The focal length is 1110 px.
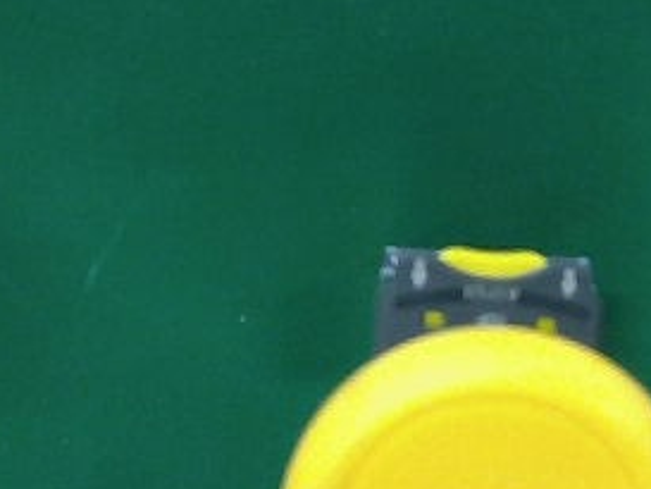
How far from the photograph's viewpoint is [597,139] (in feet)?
0.53

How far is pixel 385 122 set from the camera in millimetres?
165

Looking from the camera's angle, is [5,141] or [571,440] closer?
[571,440]

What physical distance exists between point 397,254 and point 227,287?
0.03 m

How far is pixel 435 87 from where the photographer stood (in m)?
0.16

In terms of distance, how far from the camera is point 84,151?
0.17m

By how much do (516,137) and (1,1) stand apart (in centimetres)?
7.8

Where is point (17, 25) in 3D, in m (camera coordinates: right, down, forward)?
(-0.045, -0.032, 0.168)

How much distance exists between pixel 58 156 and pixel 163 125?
1.6 cm

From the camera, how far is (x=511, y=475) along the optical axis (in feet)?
0.42

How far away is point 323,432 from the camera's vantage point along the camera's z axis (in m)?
0.14

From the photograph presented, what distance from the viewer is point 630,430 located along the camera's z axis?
126mm

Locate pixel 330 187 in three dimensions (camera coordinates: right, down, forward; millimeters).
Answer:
(1, -9, 168)

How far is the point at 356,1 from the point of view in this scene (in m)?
0.16

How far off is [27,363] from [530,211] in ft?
0.26

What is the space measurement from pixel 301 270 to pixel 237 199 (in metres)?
0.01

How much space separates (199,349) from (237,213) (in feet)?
0.07

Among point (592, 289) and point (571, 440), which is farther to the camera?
point (592, 289)

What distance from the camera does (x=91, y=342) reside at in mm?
175

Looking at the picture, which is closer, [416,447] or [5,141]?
[416,447]

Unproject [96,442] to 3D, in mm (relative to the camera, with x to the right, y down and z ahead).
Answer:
(-34, 30, 177)
